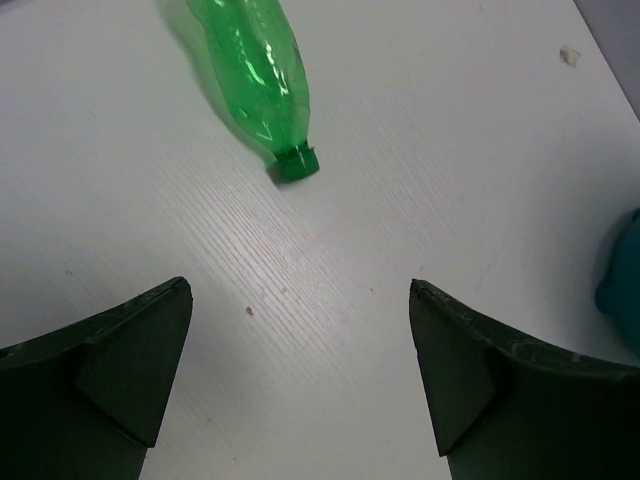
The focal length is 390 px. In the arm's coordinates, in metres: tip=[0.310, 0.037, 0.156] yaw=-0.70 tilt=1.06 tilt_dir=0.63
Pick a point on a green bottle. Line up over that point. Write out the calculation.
Green bottle: at (254, 81)
Spot straight below the gripper: (226, 289)
Gap right in the picture: about 0.006 m
Gap up in the picture: about 0.139 m
Picture right, in the arm's axes = (cos(yaw), sin(yaw)) = (cos(-0.70), sin(-0.70)) = (0.765, -0.644)
Picture up, in the arm's axes = (-sin(yaw), cos(yaw)) = (0.644, 0.765)
Move = gap right * picture right + gap up * picture up = 0.006 * (0.765, -0.644) + 0.139 * (0.644, 0.765) = (0.094, 0.102) m
New position = tip + move = (0.310, 0.037) + (0.094, 0.102) = (0.404, 0.139) m
Length of the move = sqrt(0.094^2 + 0.102^2) = 0.139 m
Lined up to begin with (within 0.02 m)? 0.139 >= 0.02, so no
